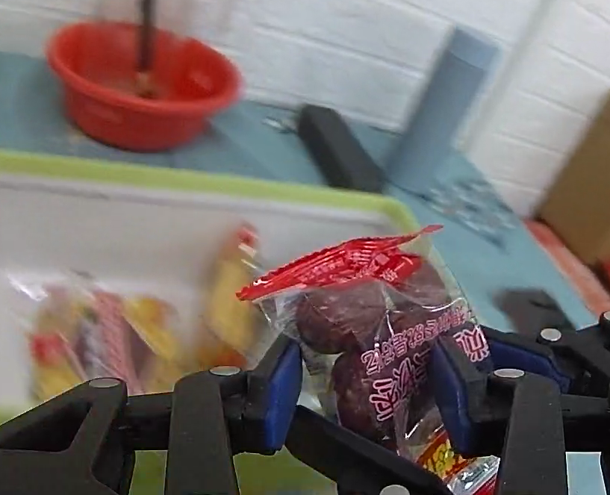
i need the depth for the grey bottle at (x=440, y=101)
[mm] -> 536 mm
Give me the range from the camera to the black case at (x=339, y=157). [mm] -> 534 mm
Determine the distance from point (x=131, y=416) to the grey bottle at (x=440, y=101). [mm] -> 505 mm
